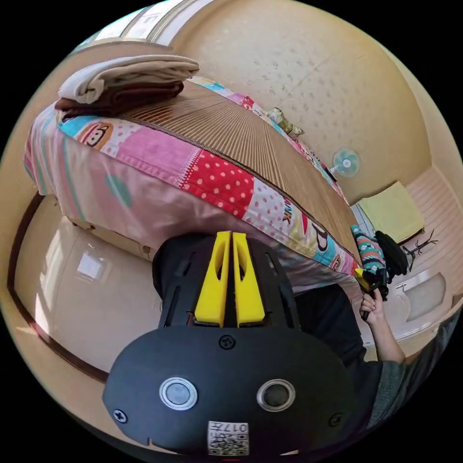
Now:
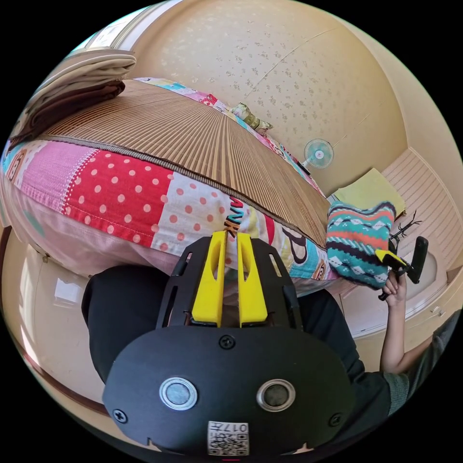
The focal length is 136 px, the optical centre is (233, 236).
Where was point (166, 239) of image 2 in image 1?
[252, 216]
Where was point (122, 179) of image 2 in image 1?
[227, 175]
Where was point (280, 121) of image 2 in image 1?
[312, 127]
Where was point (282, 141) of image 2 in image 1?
[313, 147]
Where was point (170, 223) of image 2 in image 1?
[255, 207]
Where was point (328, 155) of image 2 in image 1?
[355, 164]
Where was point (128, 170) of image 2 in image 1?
[230, 170]
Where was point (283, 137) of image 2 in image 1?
[314, 143]
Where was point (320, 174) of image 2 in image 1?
[346, 183]
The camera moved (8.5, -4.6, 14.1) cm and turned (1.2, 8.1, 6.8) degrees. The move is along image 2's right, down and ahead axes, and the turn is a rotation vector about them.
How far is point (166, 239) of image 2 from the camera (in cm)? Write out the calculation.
In image 1: (252, 216)
Lens distortion: too large to triangulate
Estimated depth ~ 17.5 cm
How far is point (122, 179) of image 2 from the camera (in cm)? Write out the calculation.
In image 1: (227, 175)
Lens distortion: too large to triangulate
Estimated depth ~ 14.4 cm
